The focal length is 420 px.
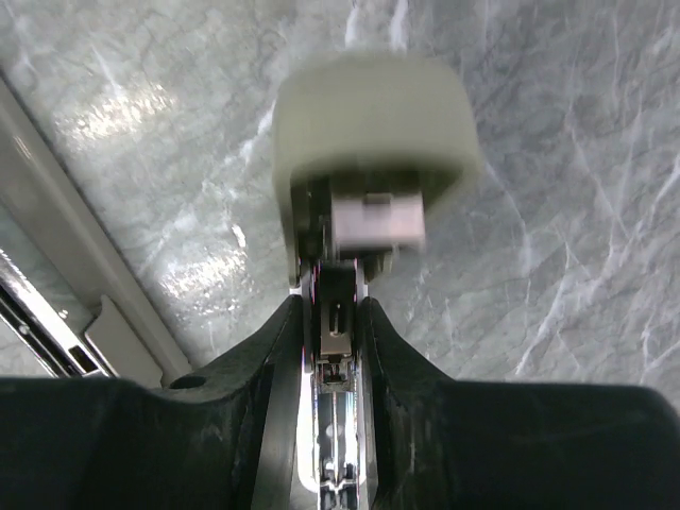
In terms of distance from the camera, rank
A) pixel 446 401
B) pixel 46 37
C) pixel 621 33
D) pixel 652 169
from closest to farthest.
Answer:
pixel 446 401 → pixel 46 37 → pixel 621 33 → pixel 652 169

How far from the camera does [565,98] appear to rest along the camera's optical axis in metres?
0.155

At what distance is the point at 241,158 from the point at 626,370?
0.702 ft

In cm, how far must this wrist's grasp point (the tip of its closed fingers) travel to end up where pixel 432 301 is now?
5.3

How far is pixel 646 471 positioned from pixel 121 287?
0.166 meters

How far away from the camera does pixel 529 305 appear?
0.190 metres

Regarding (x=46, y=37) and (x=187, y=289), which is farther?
(x=187, y=289)

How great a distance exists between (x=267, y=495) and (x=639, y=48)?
18.7 centimetres

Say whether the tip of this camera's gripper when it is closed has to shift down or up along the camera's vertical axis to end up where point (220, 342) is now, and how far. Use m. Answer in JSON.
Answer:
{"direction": "down", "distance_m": 0.019}

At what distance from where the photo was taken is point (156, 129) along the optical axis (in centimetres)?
14.1

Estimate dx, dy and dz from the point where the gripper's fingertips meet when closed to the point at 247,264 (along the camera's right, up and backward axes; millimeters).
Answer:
(-34, 14, -15)

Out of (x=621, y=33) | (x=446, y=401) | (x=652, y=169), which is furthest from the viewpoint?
(x=652, y=169)

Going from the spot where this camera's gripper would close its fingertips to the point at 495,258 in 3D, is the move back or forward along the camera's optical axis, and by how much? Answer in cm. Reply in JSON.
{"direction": "forward", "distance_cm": 2.9}

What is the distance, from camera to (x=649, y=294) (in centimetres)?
19.6

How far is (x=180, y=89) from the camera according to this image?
0.451ft

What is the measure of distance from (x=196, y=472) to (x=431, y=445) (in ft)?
0.105

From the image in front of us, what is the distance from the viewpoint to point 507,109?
0.154m

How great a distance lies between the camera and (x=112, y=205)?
5.86 inches

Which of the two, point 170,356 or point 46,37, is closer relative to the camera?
point 46,37

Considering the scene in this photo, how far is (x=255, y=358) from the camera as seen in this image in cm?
8.8

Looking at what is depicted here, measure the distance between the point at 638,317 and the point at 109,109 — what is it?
9.51 inches

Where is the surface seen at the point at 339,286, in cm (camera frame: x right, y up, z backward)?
(-0.3, -1.1, -13.1)

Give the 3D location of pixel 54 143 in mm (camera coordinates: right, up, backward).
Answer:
(-98, 36, -139)

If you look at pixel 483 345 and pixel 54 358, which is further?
pixel 483 345

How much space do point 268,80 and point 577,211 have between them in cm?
13.4

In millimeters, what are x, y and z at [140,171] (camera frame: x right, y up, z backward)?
(-73, 28, -146)

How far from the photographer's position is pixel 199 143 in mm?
145
